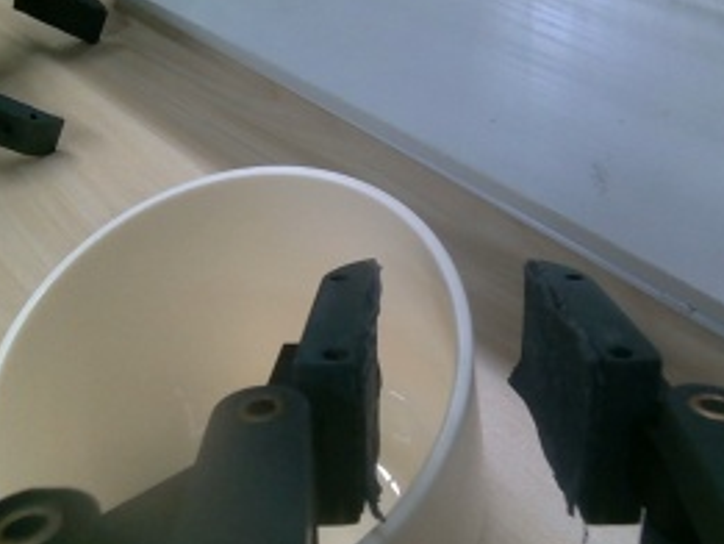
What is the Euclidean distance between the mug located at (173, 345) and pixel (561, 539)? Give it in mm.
111
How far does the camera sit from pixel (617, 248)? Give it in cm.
18.3
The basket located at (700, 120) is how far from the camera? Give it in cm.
20.5
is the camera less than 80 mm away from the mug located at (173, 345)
No
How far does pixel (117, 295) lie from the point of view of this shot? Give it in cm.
12.7
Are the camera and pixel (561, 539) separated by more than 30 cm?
No
